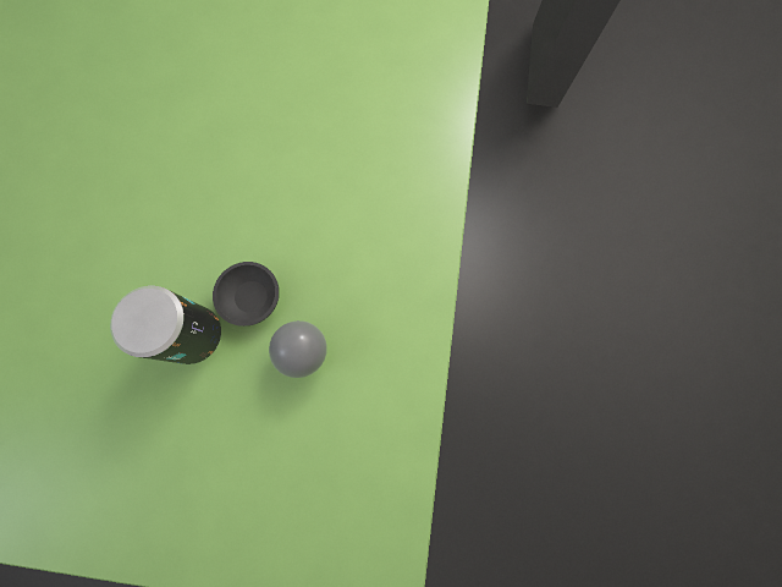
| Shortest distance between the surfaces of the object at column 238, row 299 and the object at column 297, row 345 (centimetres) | 2.7 centimeters |
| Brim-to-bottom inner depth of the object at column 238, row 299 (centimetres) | 2.0 centimeters |
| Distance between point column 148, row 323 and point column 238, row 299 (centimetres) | 12.9 centimeters |
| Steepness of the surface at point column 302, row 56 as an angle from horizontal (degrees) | 0° |
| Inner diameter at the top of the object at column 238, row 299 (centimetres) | 7.3 centimeters |
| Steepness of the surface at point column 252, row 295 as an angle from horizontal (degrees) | 0° |
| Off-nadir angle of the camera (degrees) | 13° |
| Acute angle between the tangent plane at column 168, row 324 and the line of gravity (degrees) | 90° |
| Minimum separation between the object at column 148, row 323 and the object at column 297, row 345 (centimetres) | 7.2 centimeters |
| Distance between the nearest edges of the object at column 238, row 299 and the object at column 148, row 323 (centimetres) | 0.7 centimeters |
